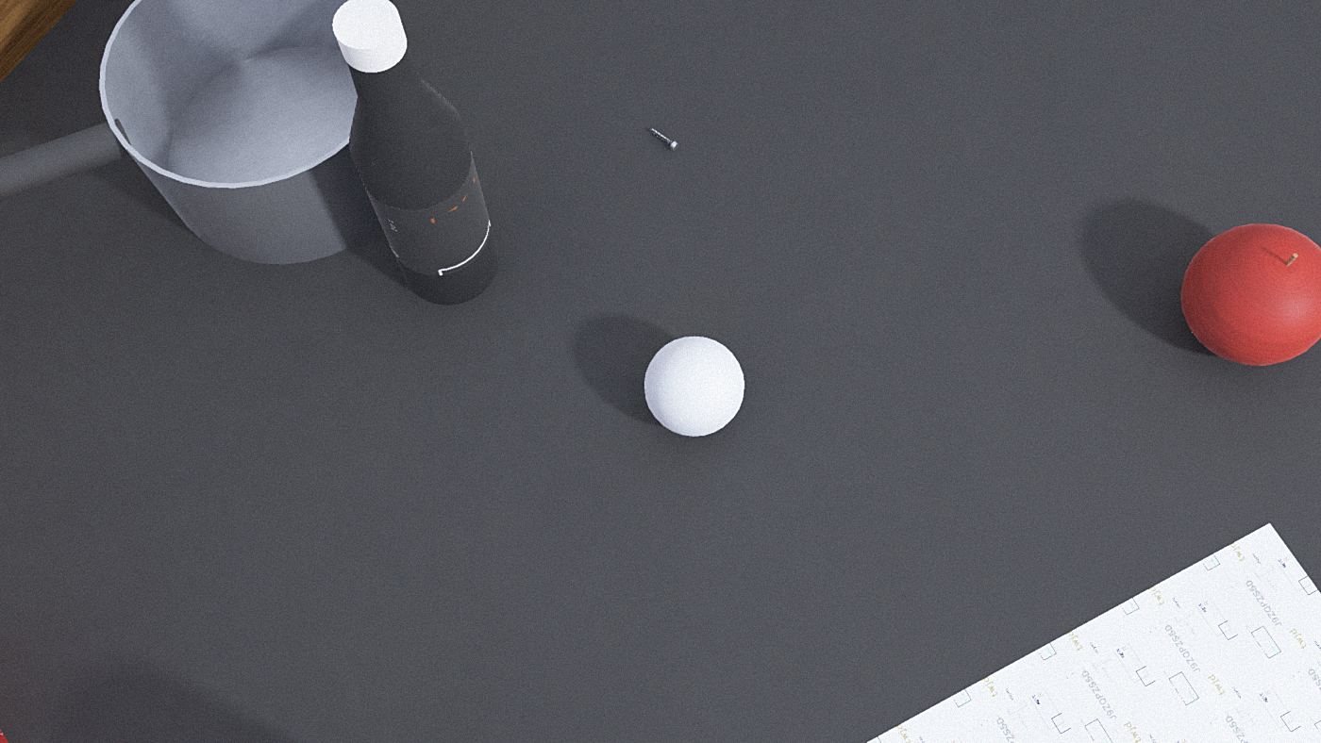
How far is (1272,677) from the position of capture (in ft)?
2.216

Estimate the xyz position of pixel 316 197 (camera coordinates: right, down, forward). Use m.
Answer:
(-0.198, -0.100, 0.722)

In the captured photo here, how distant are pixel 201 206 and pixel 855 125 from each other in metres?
0.406

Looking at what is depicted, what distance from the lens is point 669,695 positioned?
26.60 inches

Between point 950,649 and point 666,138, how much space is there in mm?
363

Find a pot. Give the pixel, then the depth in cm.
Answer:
[226,125], 81.5 cm

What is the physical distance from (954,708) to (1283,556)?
8.18 inches

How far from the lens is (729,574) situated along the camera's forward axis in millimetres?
701

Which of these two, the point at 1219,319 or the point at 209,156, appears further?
the point at 209,156

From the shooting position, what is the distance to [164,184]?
71.2 centimetres

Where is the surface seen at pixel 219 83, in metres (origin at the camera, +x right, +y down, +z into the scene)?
(-0.291, -0.190, 0.828)

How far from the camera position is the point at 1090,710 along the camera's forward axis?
67.0 cm

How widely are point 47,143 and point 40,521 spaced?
214 millimetres

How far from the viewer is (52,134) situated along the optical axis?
2.687ft

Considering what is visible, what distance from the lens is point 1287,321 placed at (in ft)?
2.252

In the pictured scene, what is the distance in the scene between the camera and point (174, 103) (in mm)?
807

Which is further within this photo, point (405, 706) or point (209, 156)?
point (209, 156)
